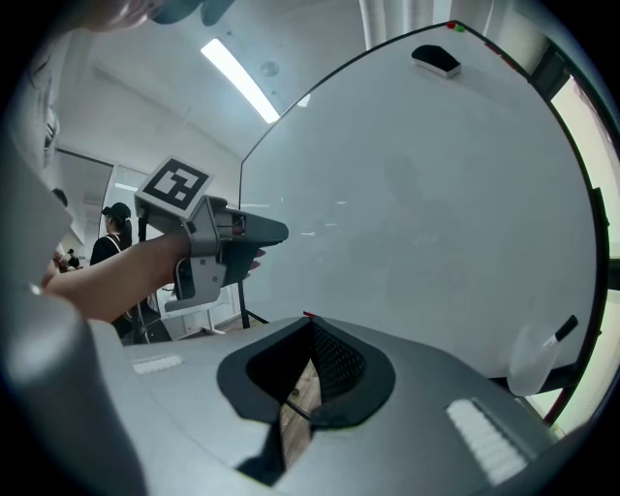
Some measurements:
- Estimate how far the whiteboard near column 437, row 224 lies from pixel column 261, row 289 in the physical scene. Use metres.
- 0.621m
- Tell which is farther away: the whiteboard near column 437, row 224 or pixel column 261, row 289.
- Pixel column 261, row 289
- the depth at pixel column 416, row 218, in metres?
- 0.224m
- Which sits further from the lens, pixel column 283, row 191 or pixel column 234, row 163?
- Pixel column 234, row 163
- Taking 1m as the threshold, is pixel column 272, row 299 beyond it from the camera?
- No
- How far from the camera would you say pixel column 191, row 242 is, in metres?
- 0.114m
